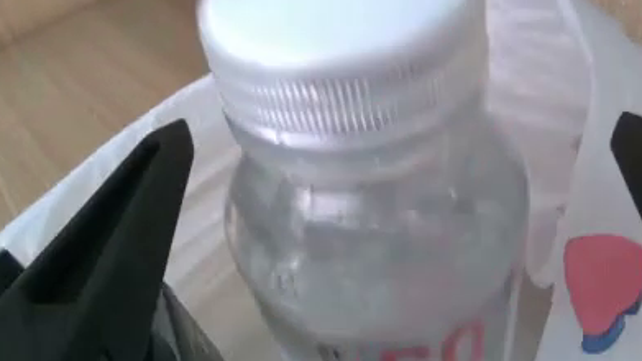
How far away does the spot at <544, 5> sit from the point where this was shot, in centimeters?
16.2 centimeters
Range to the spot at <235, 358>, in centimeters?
24.0 centimeters
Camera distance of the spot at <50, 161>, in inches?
15.0 inches
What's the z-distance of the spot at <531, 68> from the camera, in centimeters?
17.2 centimeters
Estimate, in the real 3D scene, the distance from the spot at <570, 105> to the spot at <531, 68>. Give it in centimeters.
2.0 centimeters
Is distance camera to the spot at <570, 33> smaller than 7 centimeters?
No
